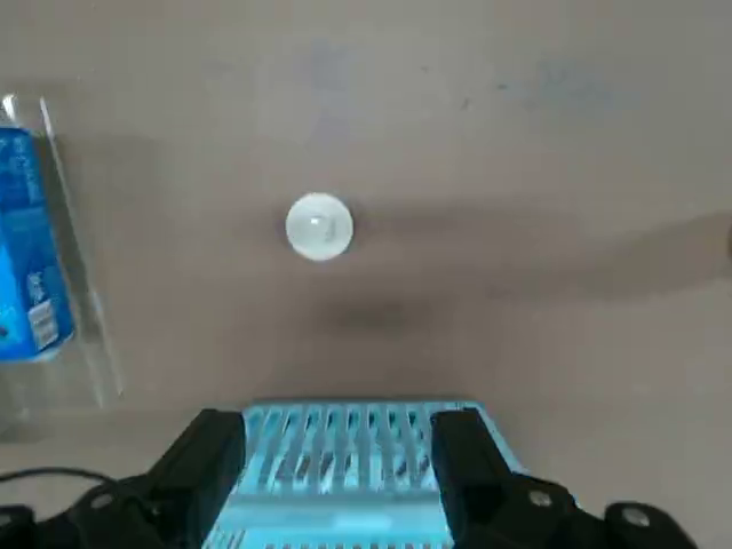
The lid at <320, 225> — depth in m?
0.397 metres

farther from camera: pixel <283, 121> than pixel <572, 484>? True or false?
False

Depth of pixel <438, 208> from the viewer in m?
0.401 metres

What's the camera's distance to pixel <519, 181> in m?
0.395 metres

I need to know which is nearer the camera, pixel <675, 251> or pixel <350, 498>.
Pixel <350, 498>

